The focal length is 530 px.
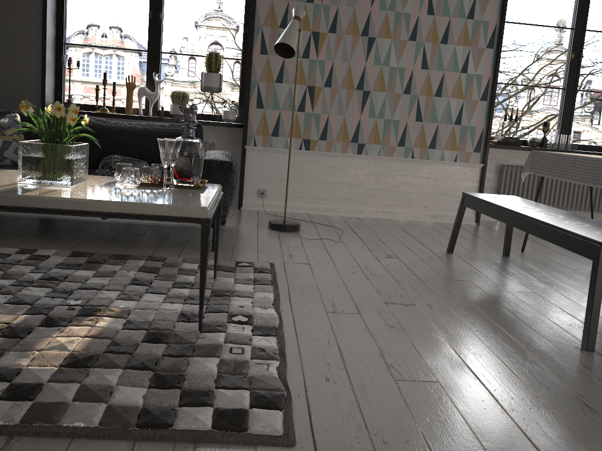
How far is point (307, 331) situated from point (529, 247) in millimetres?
2755

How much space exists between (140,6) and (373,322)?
35.5 m

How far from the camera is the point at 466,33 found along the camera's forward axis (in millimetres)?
4804

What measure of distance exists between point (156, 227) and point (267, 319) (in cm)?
193

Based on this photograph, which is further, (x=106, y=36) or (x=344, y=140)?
(x=106, y=36)

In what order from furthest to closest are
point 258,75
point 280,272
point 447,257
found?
point 258,75 > point 447,257 > point 280,272

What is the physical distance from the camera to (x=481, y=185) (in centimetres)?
508

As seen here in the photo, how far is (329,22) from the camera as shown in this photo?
4.69 m

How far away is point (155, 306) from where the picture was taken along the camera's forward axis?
2.28 metres

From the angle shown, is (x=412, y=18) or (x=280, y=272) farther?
(x=412, y=18)

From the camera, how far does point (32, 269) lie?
8.75ft

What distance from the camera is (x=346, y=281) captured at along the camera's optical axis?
2948 millimetres

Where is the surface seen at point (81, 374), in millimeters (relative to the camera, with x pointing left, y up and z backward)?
(680, -461, -1670)

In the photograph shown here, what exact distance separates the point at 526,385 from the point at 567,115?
419 cm

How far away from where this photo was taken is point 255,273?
290 centimetres

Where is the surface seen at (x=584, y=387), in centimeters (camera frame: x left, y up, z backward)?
(-101, -57, -192)

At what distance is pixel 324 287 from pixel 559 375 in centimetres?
120

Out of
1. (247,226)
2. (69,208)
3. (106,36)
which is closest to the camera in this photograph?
(69,208)

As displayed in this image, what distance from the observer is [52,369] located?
1688 millimetres

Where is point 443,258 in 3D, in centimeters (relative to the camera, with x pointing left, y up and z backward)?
(-99, -23, -367)

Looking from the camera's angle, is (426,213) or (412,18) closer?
(412,18)

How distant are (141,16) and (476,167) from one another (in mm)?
33148

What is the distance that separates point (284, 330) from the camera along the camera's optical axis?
7.22ft
